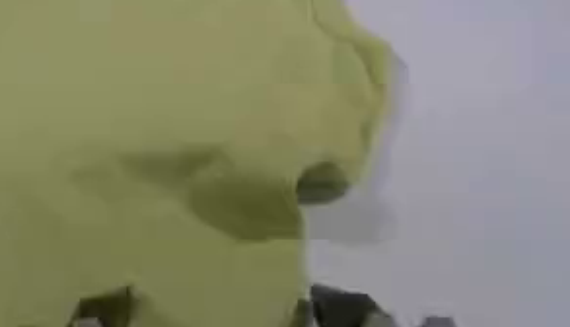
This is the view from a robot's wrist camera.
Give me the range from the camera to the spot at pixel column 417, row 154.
31.5 centimeters or so.
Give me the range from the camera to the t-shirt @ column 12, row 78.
32.1 centimeters or so.
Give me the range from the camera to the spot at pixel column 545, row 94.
37.2 centimeters or so.
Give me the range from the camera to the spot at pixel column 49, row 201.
25.5 centimeters or so.
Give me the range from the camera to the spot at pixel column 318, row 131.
31.3 centimeters or so.
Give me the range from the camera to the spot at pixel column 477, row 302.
24.7 centimeters or so.
